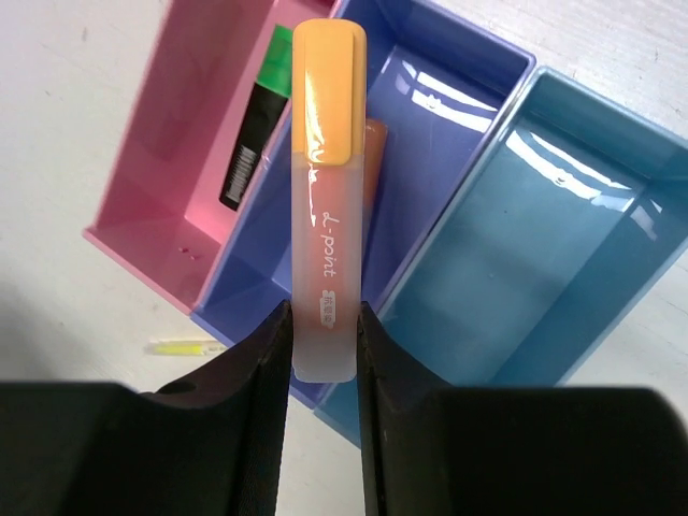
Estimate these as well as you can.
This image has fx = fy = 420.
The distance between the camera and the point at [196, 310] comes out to 20.3 cm.
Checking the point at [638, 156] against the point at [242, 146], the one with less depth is the point at [638, 156].
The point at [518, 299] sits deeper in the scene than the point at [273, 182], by 3.5 cm.
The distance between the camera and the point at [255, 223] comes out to 19.6 cm.
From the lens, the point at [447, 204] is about 15.7 cm away.
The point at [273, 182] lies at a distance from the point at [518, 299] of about 14.0 cm.
